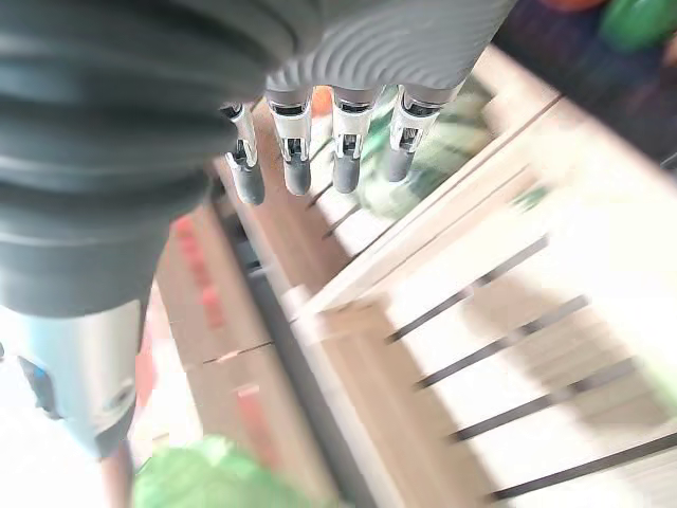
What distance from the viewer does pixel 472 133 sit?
357mm

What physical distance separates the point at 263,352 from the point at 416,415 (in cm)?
22.1

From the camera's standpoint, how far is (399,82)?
9.4 centimetres

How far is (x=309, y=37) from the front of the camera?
6.1cm

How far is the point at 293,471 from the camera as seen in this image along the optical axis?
15.68 inches

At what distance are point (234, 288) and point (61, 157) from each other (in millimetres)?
491

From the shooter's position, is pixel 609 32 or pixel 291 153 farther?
pixel 609 32

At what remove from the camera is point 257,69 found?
0.06 m

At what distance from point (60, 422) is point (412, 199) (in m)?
0.40

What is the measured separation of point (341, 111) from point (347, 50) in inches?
3.46

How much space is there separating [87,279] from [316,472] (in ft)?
1.41

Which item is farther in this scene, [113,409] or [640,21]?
[640,21]

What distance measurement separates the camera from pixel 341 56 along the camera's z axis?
7.6cm

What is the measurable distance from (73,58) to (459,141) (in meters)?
0.39

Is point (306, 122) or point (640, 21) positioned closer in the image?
point (306, 122)

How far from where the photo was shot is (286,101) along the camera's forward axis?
12.1cm

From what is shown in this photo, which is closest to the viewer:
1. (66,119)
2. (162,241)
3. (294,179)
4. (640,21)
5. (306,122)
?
(66,119)

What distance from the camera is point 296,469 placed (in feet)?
1.32

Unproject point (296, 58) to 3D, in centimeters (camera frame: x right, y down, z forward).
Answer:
(-0.5, -4.2, 6.6)

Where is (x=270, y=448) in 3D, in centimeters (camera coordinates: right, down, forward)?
(-6.2, 21.3, 40.5)

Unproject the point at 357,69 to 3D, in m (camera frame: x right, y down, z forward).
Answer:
(0.009, -0.050, 0.083)

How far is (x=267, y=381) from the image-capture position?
1.478 feet

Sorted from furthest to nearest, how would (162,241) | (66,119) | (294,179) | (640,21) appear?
(640,21)
(294,179)
(162,241)
(66,119)
